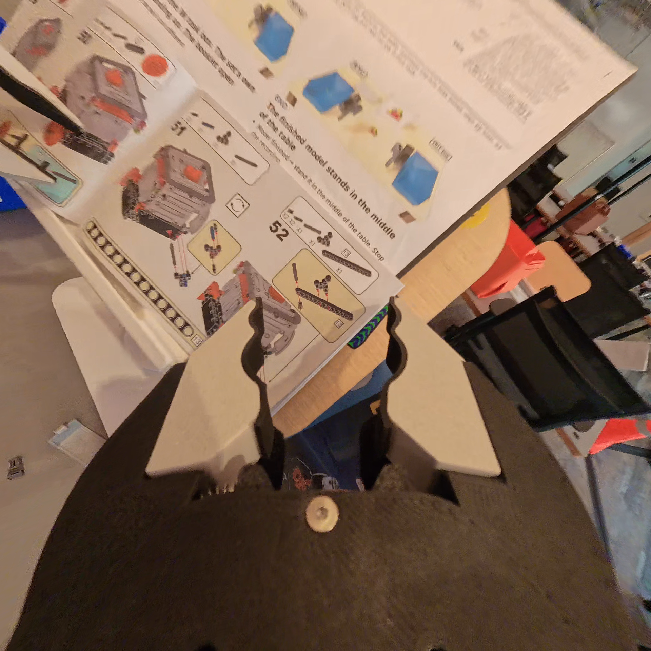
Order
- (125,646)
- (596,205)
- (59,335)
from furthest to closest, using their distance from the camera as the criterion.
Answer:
1. (596,205)
2. (59,335)
3. (125,646)

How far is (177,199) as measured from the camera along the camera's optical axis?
17.7 centimetres

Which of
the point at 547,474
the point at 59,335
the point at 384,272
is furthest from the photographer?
the point at 59,335

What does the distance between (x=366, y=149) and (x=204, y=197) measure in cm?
10.7

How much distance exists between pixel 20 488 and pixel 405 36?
0.452m

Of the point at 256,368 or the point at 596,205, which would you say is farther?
the point at 596,205

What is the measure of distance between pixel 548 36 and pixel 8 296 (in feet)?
1.781

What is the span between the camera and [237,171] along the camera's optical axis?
0.176m

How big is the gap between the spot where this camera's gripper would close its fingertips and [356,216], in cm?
5.8

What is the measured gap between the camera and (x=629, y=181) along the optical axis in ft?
12.643

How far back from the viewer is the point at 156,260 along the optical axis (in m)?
0.176

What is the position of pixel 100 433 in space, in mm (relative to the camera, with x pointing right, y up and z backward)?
(-225, -107, -272)

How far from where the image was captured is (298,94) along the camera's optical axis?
0.578ft

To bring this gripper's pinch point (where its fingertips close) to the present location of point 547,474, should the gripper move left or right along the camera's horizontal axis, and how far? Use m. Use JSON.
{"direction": "right", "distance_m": 0.048}

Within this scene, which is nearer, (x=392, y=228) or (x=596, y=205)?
(x=392, y=228)

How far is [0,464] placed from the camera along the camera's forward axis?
233 mm

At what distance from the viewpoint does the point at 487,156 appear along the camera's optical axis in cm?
16.5

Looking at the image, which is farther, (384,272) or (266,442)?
(384,272)

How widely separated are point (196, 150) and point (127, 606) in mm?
216

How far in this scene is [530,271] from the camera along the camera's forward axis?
4.494ft

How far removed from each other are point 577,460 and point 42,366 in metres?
3.231

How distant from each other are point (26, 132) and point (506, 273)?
154.3cm

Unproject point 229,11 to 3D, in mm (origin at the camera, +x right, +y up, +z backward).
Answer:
(-65, 210, -183)

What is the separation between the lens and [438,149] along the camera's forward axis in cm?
16.6

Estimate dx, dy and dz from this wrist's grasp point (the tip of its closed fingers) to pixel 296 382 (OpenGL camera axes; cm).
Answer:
(-1.8, -5.0, -1.6)

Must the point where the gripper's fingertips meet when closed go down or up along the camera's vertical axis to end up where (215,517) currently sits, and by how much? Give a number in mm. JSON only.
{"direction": "down", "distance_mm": 49}

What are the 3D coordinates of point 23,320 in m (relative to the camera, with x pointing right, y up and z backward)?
(-0.320, 0.005, -0.289)
